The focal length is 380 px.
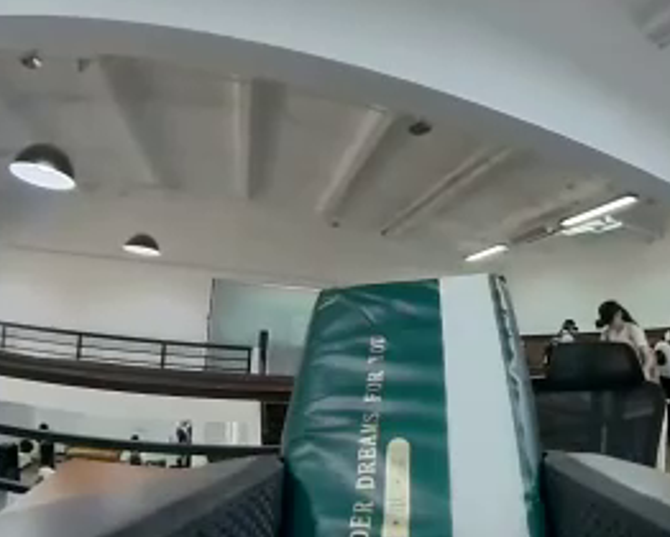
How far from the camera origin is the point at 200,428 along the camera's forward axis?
589.7 cm

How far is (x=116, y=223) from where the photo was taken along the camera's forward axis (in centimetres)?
608.1

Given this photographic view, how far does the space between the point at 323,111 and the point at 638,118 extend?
3.28 metres

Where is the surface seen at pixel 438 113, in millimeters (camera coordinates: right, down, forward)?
(436, -686, 1587)

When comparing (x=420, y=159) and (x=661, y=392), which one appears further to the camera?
(x=420, y=159)

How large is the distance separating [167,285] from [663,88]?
22.095 feet

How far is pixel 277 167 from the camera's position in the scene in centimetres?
569.7

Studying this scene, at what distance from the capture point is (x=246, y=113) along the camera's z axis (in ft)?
14.34

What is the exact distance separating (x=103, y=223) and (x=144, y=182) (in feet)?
3.05

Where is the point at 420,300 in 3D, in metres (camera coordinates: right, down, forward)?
(0.023, 0.009, 0.102)

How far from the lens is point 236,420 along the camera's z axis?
19.487ft

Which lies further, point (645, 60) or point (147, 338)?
point (147, 338)

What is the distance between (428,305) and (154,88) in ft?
15.83

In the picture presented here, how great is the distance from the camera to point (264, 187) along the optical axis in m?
6.33

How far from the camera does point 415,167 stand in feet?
16.49

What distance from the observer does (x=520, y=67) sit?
5.342ft

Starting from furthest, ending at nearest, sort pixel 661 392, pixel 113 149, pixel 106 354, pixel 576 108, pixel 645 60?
pixel 106 354 → pixel 113 149 → pixel 645 60 → pixel 576 108 → pixel 661 392

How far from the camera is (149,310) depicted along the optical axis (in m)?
6.09

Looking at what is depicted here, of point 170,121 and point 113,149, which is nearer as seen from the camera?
point 170,121

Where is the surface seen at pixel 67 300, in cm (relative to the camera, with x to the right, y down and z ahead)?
(-429.0, 48.8, 579.4)

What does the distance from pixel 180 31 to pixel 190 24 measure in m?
0.04

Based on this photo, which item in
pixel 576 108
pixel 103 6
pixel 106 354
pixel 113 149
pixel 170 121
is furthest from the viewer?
pixel 106 354

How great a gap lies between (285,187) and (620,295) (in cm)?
547.2
